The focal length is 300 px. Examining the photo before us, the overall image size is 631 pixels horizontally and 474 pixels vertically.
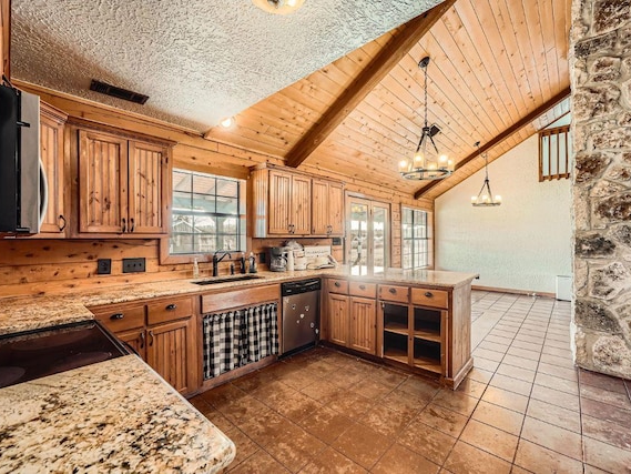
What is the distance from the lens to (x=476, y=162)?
6.84 metres

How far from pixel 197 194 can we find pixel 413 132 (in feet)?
11.0

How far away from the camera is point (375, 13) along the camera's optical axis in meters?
1.64

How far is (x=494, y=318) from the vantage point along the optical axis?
15.5ft

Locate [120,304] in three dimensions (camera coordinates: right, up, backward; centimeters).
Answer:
(-135, -47, -210)

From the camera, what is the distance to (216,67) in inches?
81.3

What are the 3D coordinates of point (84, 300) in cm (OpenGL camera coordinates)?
(-155, -42, -204)

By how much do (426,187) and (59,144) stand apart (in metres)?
6.59

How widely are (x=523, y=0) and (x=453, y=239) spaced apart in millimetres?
5442

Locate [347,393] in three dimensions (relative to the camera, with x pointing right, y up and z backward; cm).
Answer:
(28, -132, -253)

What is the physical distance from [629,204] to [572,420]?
6.42 ft

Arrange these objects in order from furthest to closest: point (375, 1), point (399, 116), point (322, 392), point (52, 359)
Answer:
point (399, 116)
point (322, 392)
point (375, 1)
point (52, 359)

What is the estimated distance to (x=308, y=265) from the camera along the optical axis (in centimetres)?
389

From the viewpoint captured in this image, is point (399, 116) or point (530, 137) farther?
point (530, 137)

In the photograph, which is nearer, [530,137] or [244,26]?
[244,26]

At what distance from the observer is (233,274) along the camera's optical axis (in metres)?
3.38

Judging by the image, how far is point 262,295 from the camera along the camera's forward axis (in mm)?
2947

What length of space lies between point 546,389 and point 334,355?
193 cm

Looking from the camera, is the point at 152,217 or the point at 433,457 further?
the point at 152,217

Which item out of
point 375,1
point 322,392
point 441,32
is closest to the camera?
point 375,1

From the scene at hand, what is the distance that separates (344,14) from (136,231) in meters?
2.17

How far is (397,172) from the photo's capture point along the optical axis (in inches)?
225

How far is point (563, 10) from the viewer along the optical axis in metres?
3.35
